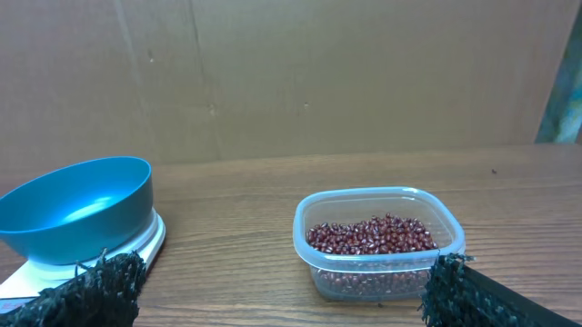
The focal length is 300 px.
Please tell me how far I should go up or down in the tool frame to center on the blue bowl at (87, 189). 137 millimeters down
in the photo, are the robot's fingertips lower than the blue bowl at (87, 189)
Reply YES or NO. YES
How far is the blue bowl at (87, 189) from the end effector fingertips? 430 millimeters
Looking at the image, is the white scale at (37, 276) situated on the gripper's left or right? left
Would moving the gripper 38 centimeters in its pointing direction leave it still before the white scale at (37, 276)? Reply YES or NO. NO
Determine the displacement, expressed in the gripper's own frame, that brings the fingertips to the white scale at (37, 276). 281 millimeters to the left, 181 millimeters down, 170 millimeters forward
